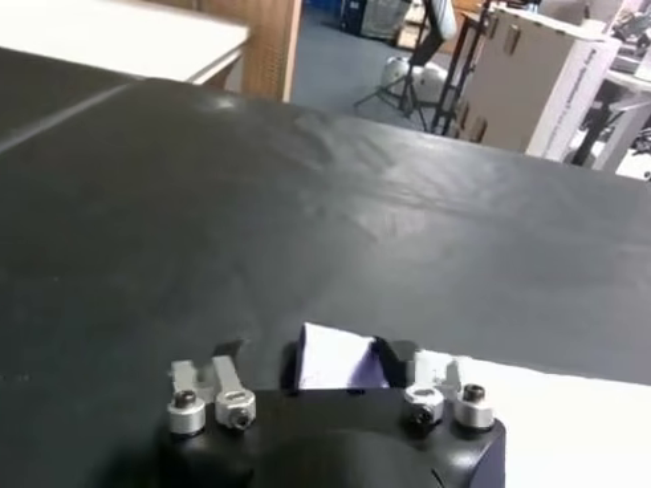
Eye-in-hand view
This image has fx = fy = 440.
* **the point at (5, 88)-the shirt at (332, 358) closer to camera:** The shirt at (332, 358)
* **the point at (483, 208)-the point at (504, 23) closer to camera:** The point at (483, 208)
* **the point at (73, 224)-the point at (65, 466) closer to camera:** The point at (65, 466)
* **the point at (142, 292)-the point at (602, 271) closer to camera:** The point at (142, 292)
